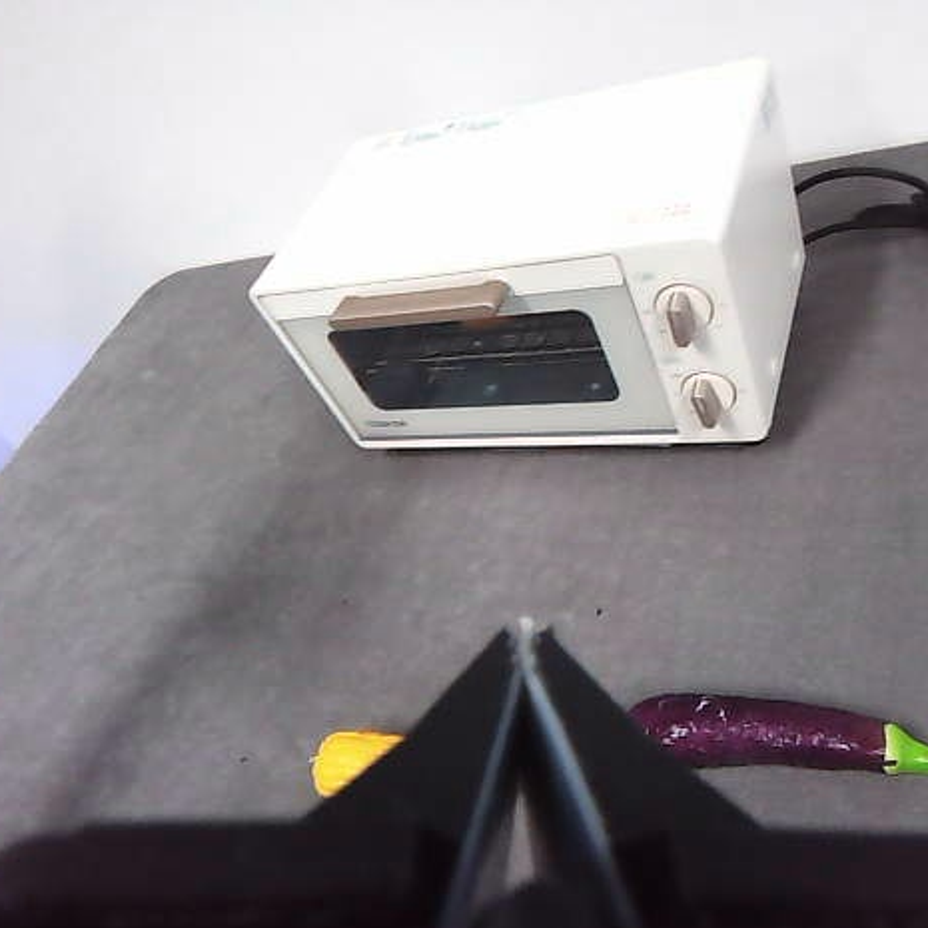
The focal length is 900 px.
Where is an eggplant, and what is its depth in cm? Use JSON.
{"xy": [703, 729], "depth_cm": 49.9}
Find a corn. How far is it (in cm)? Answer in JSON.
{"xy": [348, 753], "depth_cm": 56.3}
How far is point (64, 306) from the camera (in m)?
1.28
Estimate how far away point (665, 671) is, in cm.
57.3
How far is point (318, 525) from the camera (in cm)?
77.4
